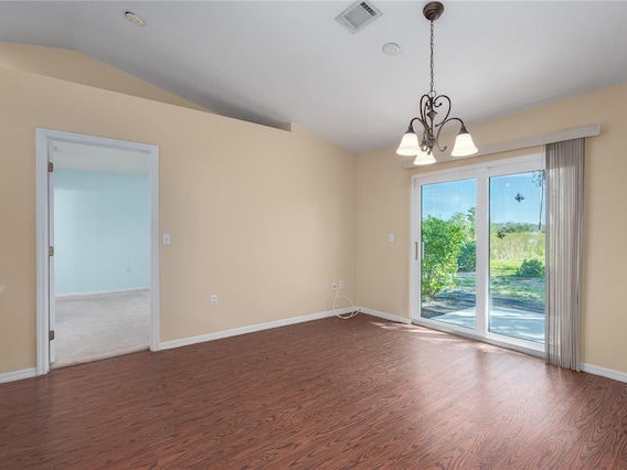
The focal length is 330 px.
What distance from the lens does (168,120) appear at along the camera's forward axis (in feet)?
12.3

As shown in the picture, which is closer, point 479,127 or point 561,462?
point 561,462

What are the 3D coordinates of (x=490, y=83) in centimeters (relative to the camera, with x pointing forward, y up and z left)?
(311, 147, -171)

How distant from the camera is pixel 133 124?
3553mm

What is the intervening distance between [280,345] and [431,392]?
1.78 meters

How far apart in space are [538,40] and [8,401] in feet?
16.3

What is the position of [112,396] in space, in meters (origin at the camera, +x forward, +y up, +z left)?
(2.68, -1.31, 1.62)

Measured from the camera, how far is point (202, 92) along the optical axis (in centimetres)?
418

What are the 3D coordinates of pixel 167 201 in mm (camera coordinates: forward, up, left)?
(3754, 381, 1654)

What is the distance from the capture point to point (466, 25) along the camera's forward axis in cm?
247

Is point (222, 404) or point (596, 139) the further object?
point (596, 139)

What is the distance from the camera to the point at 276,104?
4254 millimetres

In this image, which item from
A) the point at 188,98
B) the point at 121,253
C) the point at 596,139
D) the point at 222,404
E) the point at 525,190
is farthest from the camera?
the point at 121,253

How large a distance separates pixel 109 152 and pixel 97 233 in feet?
7.58

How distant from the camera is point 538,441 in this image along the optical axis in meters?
2.02

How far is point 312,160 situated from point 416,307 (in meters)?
2.68

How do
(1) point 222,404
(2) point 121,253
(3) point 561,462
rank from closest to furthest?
(3) point 561,462
(1) point 222,404
(2) point 121,253

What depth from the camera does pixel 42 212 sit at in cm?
312

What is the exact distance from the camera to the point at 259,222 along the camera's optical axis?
14.7ft

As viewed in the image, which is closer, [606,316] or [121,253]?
[606,316]

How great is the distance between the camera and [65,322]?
4.79m

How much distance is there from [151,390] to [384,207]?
12.4 feet

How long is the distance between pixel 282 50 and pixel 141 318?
4.25 m
